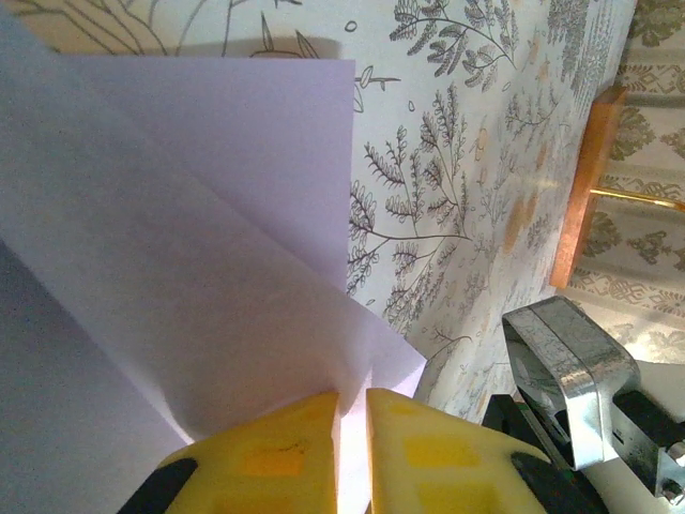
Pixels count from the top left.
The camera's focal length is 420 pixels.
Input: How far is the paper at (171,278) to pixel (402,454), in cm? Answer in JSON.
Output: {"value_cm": 4.5}
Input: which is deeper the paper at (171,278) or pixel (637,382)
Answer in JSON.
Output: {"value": "pixel (637,382)"}
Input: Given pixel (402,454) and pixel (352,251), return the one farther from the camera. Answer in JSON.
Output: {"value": "pixel (352,251)"}
